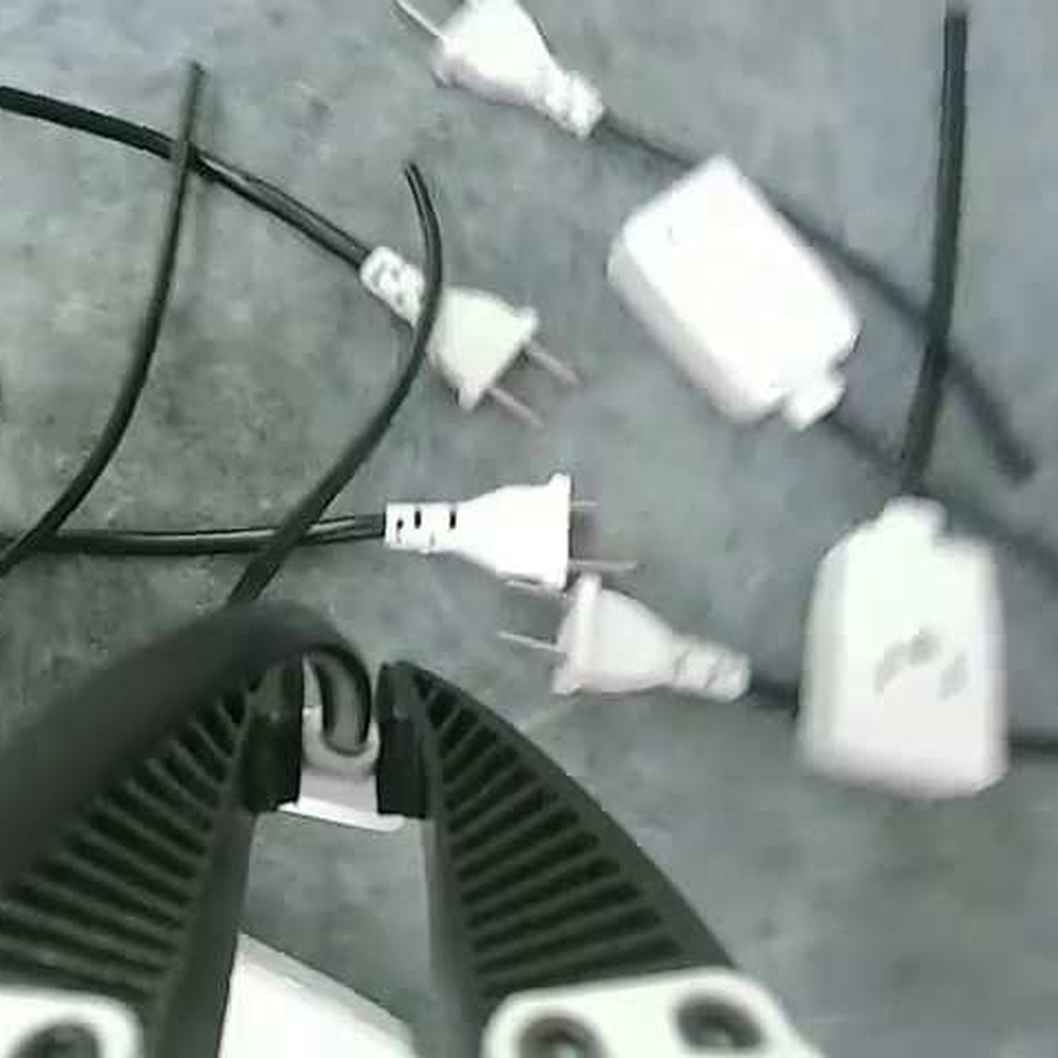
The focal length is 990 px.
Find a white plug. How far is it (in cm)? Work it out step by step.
Pixel: (902, 684)
Opposite edges: (902, 501), (902, 792)
Size in pixels = 792 - 501 = 291 px
True size ≈ 6.0 cm
Depth = focal length × true size / size in pixels = 990 × 6.0 / 291 = 20.4 cm
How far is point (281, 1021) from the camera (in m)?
0.174
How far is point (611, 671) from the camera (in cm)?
20.0
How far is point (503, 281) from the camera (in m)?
0.230
